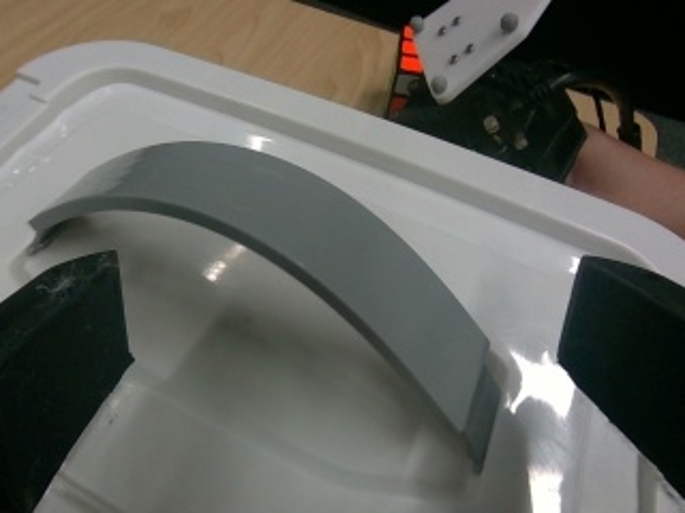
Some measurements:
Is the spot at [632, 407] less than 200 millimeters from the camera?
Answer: yes
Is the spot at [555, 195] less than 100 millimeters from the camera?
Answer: no
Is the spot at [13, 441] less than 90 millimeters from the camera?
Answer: yes
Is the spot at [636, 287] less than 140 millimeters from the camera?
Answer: yes
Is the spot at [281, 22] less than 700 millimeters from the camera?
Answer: yes
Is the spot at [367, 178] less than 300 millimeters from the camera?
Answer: yes
